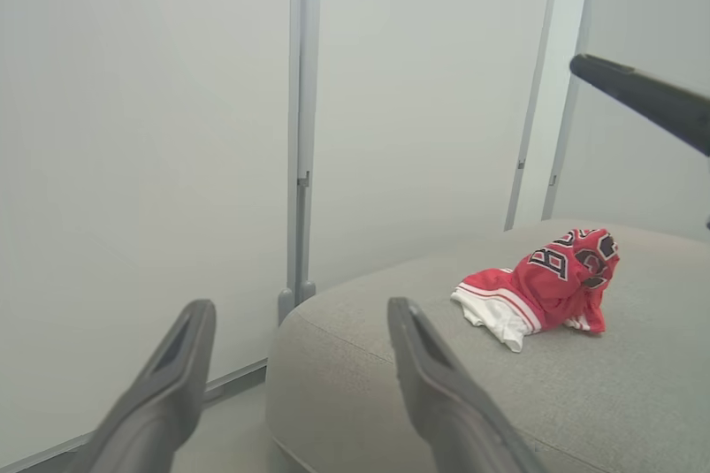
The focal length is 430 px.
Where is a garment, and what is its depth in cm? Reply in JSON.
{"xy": [543, 287], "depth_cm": 50.3}
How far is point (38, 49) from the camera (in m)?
0.524
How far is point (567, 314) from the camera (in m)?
0.512
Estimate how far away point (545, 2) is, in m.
1.205
